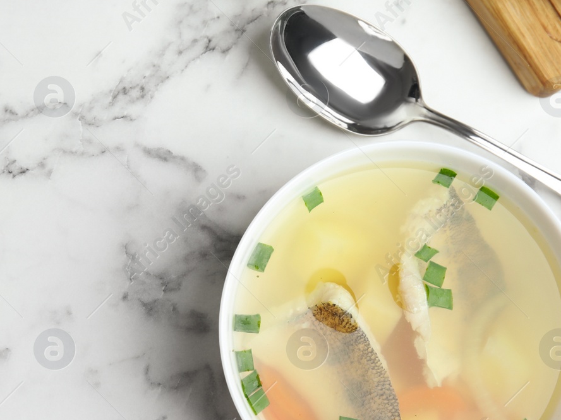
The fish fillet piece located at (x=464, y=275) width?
roughly 4.0 cm
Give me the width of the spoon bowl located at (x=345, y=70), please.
roughly 4.1 cm
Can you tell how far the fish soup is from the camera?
roughly 33.0 cm
